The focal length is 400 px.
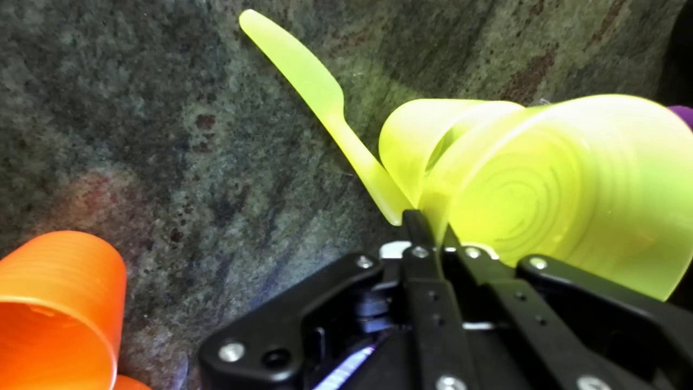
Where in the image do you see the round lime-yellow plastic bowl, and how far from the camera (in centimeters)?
(558, 189), 19.7 centimeters

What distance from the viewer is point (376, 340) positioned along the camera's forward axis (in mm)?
122

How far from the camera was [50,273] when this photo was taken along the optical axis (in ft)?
0.578

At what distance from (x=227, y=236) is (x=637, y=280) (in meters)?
0.223

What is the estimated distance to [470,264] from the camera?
0.398ft

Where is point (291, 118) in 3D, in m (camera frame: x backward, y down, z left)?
(-0.245, -0.048, 0.036)

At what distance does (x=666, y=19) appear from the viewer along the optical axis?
0.306 meters

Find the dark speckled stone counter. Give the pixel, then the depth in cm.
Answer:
(163, 163), 23.2 cm

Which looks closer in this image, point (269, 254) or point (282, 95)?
point (282, 95)

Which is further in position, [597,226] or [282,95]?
[282,95]

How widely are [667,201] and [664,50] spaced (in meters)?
0.231

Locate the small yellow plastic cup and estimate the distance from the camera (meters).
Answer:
[412,135], 0.215 meters

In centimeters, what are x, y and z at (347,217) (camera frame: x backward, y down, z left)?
(-28.3, 1.5, 0.2)

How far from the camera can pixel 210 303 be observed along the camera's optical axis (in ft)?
0.900

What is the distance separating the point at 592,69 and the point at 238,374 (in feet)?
1.084

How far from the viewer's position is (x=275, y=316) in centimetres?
9.6

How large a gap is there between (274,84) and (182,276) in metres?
0.138

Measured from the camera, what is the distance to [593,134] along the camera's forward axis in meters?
0.171

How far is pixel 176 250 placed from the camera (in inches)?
9.98
